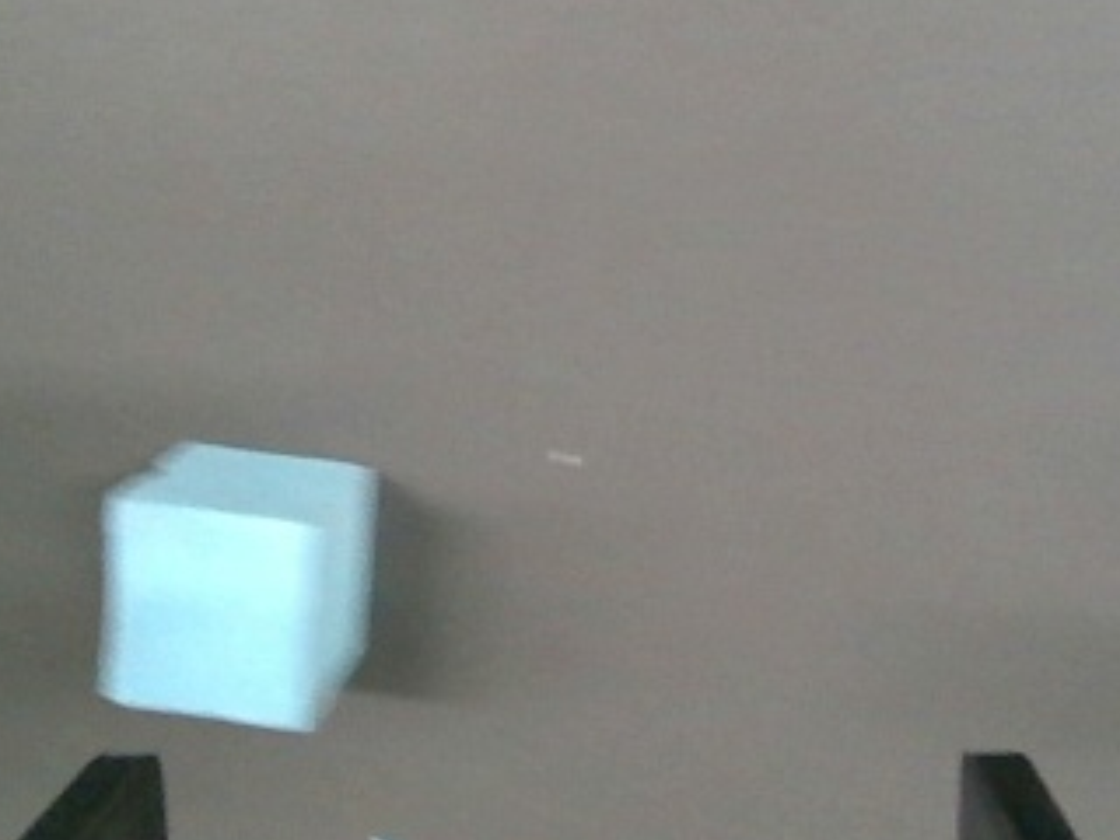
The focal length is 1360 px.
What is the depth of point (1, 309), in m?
0.423
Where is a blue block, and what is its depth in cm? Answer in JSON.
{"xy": [239, 554], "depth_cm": 37.2}
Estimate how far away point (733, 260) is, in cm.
41.1
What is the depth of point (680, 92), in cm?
40.2
